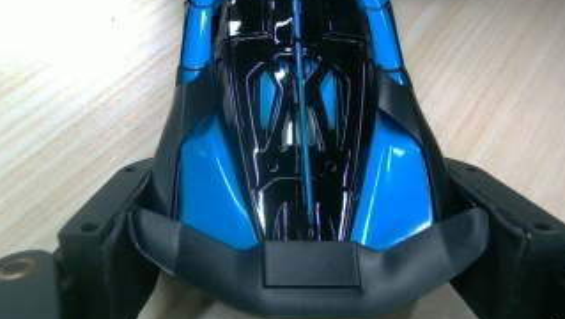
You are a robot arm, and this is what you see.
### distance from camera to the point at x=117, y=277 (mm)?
63 millimeters.

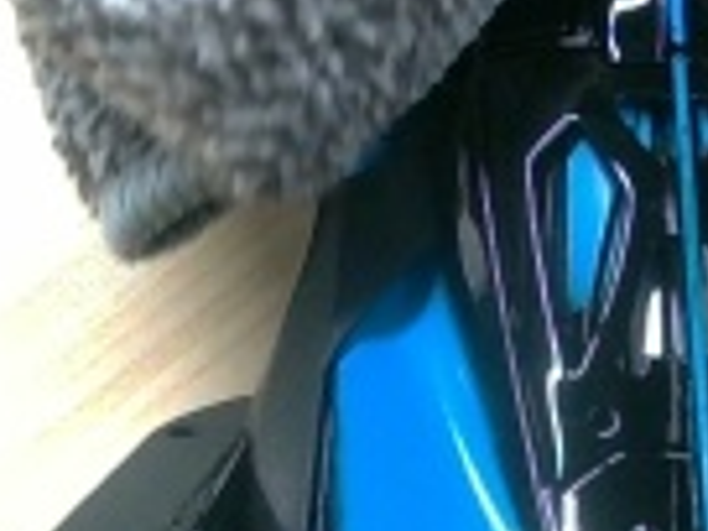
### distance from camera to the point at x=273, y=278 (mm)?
127 millimeters.

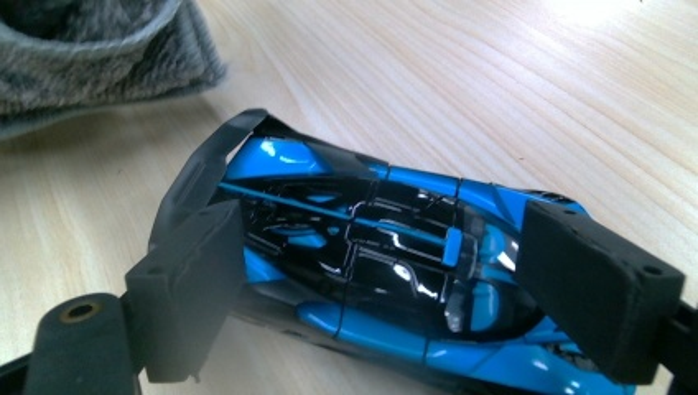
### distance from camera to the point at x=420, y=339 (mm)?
96 millimeters.

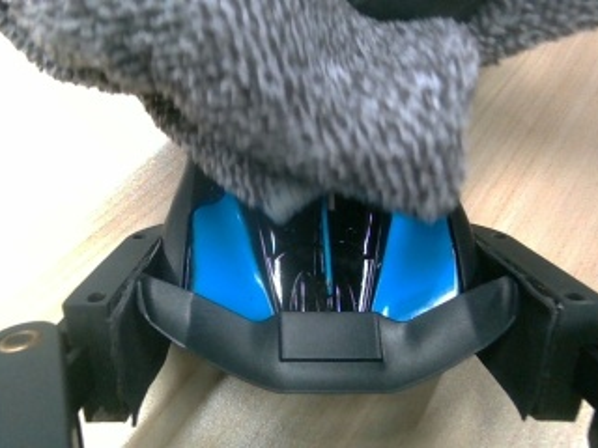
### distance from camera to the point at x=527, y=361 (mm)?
66 millimeters.

